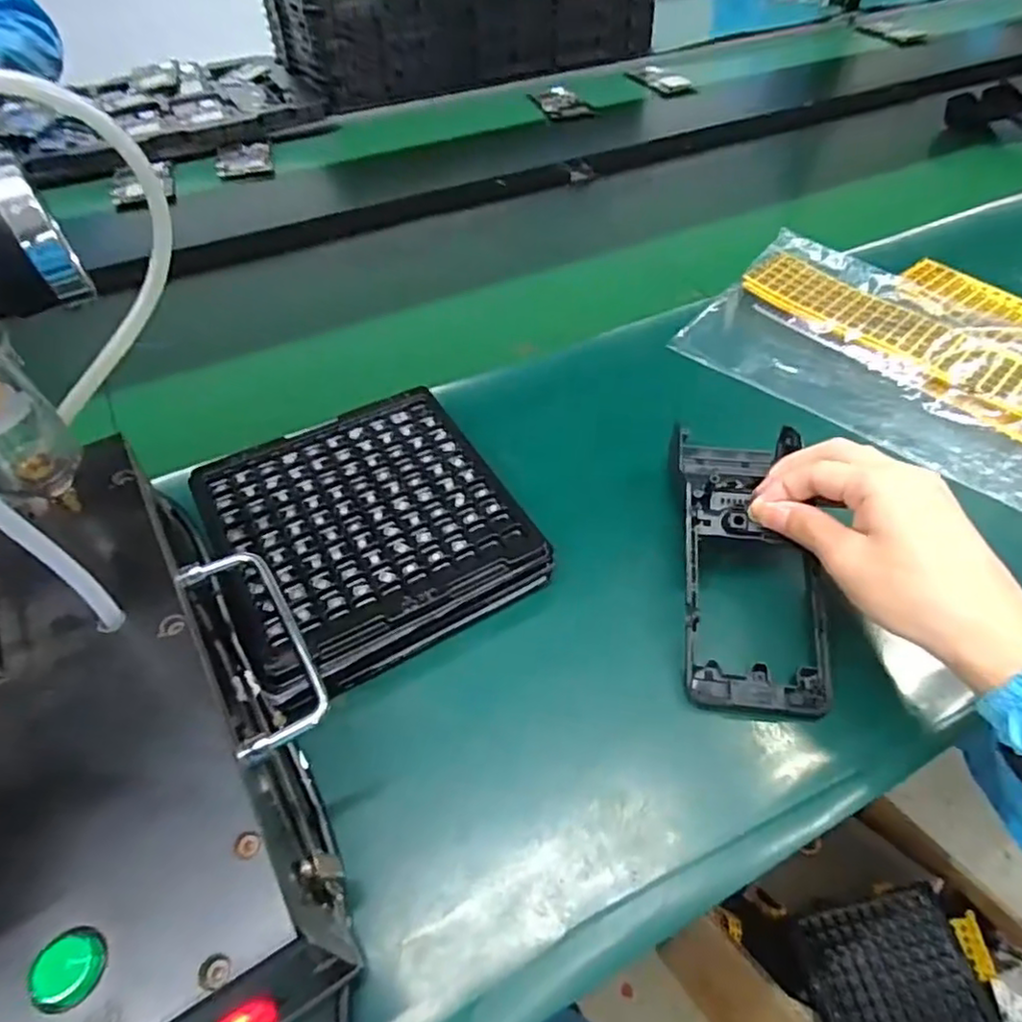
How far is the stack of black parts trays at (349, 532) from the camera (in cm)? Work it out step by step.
Endpoints: (234, 626), (510, 493)
Actual size ≈ 18.1 cm
Size in the image = √((510 - 234)² + (626 - 493)²) = 306 px
Focal length ≈ 650 px
Distance = focal length × actual size / size in the image = 650 × 18.1 / 306 = 38.4 cm
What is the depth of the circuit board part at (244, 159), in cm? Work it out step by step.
Endpoints: (214, 165), (272, 159)
Actual size ≈ 7.6 cm
Size in the image = √((272 - 214)² + (165 - 159)²) = 58 px
Distance = focal length × actual size / size in the image = 650 × 7.6 / 58 = 85.2 cm
